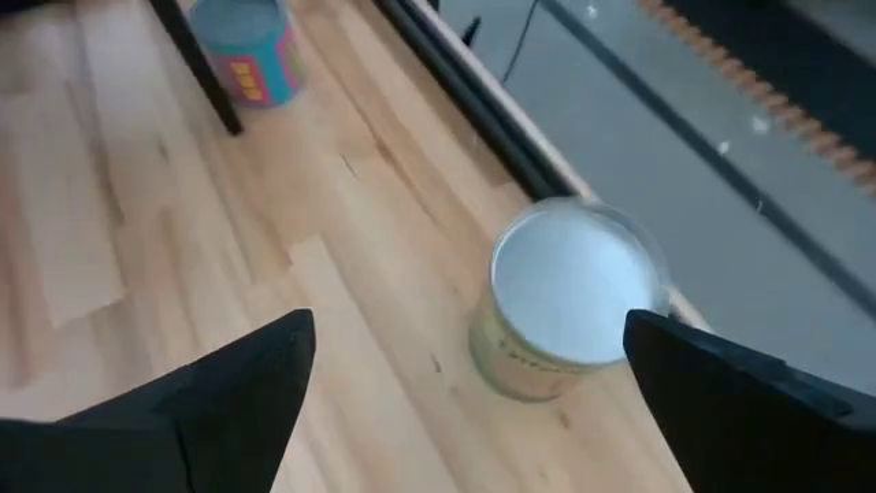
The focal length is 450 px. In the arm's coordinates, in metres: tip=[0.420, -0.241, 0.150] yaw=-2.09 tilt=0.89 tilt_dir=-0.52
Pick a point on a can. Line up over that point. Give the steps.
Can: at (576, 262)
Going straight down, the gripper lands at: (451, 424)
Offset right in the picture ≈ 0.046 m
Offset up in the picture ≈ 0.046 m
Picture right, in the arm's axes = (cos(yaw), sin(yaw)) = (cos(-2.09), sin(-2.09)) = (-0.496, -0.868)
Picture up, in the arm's axes = (-sin(yaw), cos(yaw)) = (0.868, -0.496)
Move = offset right × picture right + offset up × picture up = 0.046 × (-0.496, -0.868) + 0.046 × (0.868, -0.496) = (0.017, -0.063) m
New position = tip + move = (0.420, -0.241) + (0.017, -0.063) = (0.437, -0.304) m
Distance to move = √(0.017² + (-0.063)²) = 0.065 m
Lined up before the move (within 0.02 m)? 0.065 ≥ 0.02, so no
